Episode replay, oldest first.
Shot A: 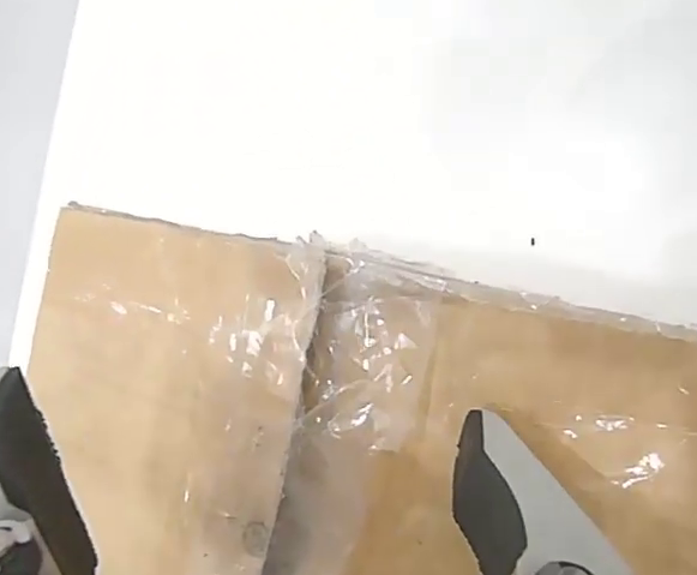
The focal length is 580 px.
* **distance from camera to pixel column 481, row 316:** 13.3 cm
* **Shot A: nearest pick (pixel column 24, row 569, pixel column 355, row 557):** Pixel column 24, row 569
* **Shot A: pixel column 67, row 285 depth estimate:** 19.3 cm
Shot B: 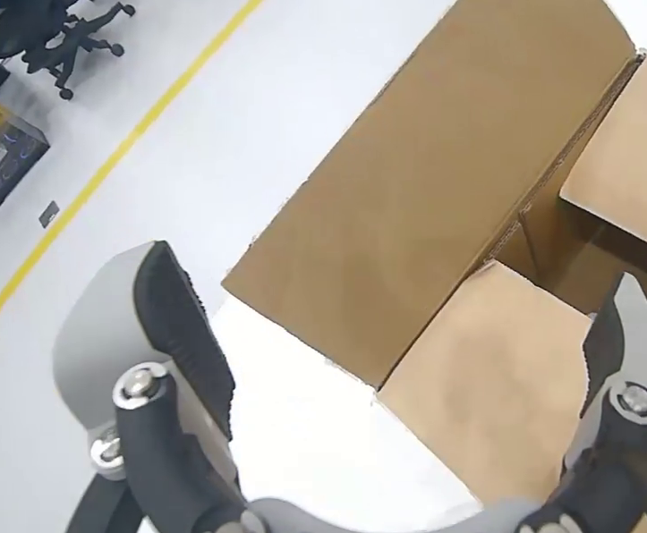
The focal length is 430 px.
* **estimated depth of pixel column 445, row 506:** 37.4 cm
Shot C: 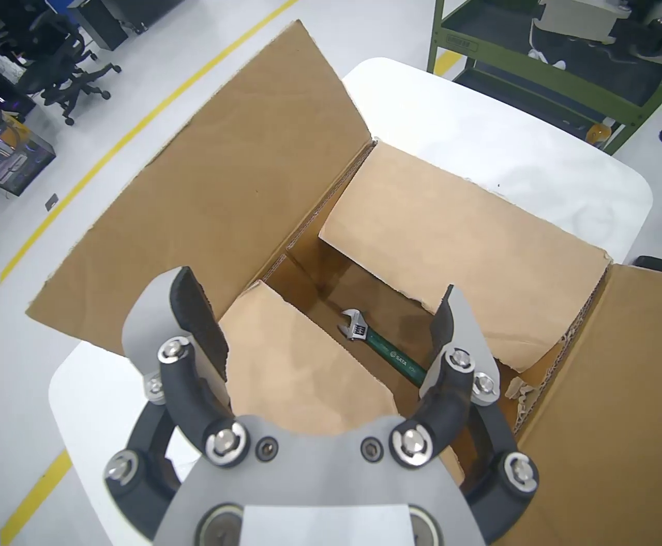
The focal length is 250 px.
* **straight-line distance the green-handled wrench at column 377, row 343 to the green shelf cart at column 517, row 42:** 106.1 cm
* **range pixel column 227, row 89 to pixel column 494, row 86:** 137.2 cm
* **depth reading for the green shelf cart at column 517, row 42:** 70.0 cm
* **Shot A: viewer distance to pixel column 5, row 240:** 156.2 cm
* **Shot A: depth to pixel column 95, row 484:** 16.7 cm
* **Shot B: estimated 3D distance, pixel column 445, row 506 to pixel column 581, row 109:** 35.2 cm
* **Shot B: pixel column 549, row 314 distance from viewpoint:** 23.2 cm
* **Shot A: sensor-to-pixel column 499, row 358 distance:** 12.7 cm
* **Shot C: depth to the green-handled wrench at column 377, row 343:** 33.5 cm
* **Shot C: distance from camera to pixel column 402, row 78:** 49.4 cm
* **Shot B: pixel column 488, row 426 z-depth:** 23.1 cm
